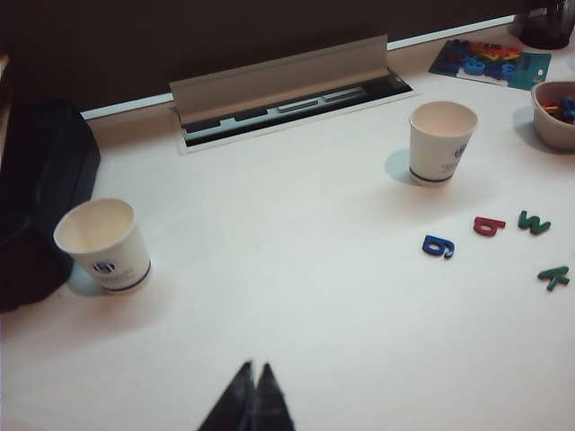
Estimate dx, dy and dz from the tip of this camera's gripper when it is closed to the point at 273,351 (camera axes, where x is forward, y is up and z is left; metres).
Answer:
(0.281, -0.087, 0.011)

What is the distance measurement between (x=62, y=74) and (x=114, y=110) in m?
0.091

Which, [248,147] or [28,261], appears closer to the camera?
[28,261]

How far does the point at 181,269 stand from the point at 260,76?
0.363 metres

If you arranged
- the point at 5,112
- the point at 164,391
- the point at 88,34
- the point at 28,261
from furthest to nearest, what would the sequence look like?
1. the point at 88,34
2. the point at 5,112
3. the point at 28,261
4. the point at 164,391

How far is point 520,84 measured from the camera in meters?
0.652

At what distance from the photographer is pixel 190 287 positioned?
43.1 centimetres

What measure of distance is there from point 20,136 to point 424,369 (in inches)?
20.15

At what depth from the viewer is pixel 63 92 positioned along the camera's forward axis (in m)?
0.616

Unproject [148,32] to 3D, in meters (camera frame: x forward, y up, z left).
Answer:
(0.595, 0.267, 0.212)

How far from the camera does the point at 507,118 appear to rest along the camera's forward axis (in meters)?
0.595

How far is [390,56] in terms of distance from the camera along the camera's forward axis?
29.51 inches

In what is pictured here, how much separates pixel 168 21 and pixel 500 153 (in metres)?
0.500

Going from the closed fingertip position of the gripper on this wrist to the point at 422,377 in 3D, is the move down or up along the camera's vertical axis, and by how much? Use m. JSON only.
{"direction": "down", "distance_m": 0.100}

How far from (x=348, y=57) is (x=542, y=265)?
1.467 feet

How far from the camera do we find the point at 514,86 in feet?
2.138

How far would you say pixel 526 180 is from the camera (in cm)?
50.7

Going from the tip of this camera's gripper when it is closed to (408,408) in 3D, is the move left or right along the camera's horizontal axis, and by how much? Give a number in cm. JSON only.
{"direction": "right", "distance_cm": 10.2}

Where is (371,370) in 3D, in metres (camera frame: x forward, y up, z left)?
(0.358, -0.135, -0.067)

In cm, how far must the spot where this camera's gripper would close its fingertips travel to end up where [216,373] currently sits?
29.6

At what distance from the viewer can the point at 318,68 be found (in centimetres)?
68.5

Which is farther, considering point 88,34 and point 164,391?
point 88,34

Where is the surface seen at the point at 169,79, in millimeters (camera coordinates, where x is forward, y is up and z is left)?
(654, 219, 201)

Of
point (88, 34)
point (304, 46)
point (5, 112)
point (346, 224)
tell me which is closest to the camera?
point (346, 224)

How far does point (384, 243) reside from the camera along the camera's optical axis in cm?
45.4

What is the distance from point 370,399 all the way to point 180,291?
21.6 cm
